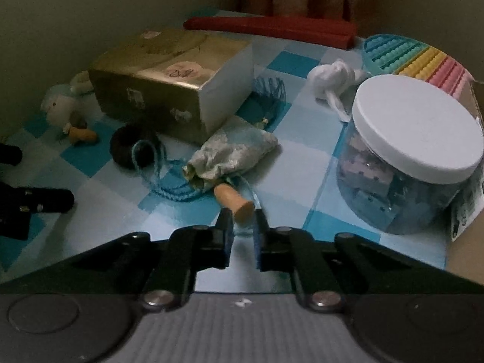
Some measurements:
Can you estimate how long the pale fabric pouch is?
72 millimetres
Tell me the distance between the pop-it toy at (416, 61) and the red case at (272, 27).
231 millimetres
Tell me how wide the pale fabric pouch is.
38 millimetres
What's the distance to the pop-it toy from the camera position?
356 millimetres
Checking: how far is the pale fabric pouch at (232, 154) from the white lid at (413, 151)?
125 millimetres
